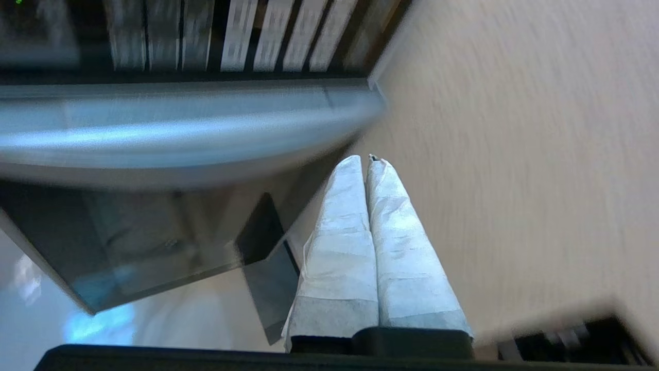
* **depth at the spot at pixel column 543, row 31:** 19 cm.
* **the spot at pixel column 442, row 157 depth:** 27 cm.
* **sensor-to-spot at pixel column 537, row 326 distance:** 24 cm.
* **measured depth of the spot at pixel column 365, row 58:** 28 cm.
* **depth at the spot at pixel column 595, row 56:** 18 cm.
